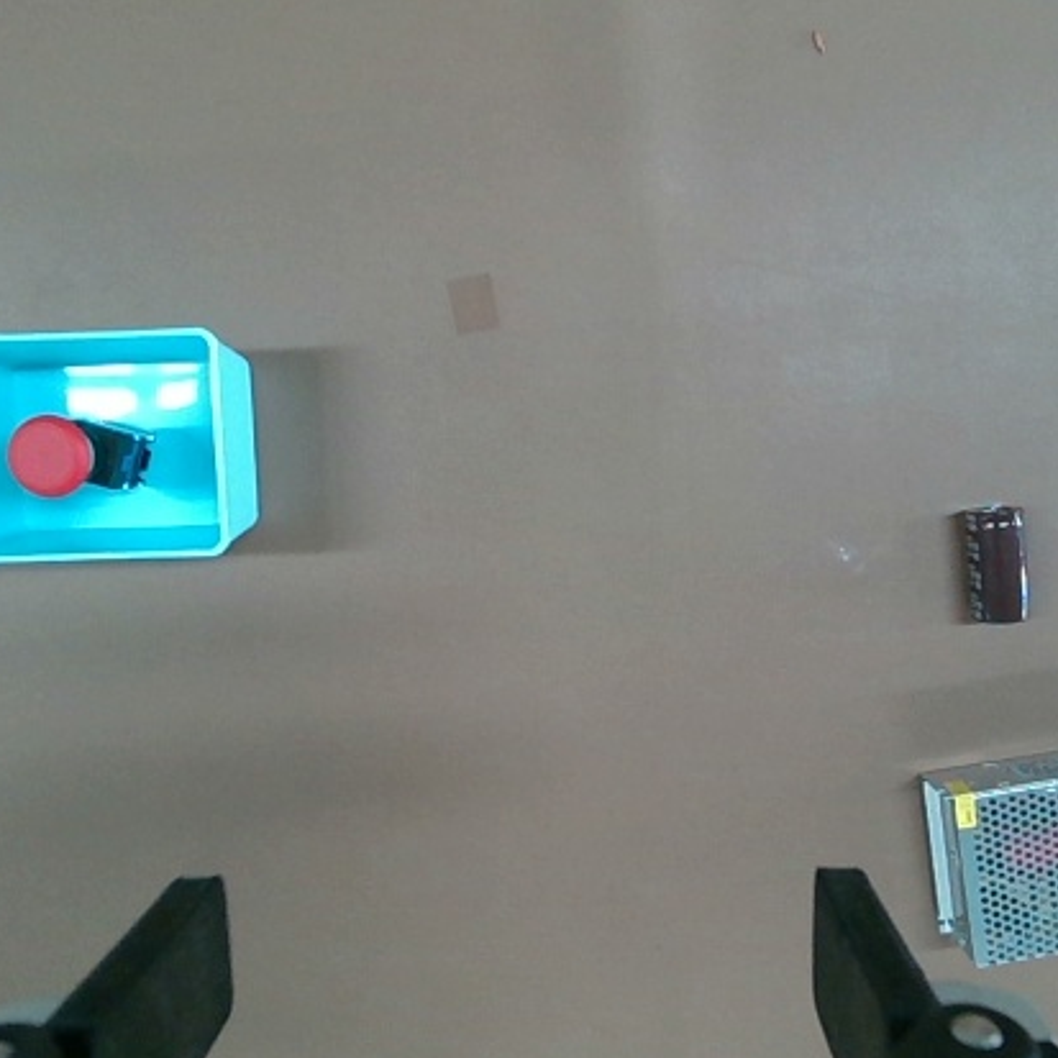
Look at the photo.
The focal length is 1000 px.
From the image, the width of the red button seen at (49, 457) is estimated at 3.9 centimetres.
The picture puts the red button seen at (49, 457) at a depth of 46.0 centimetres.
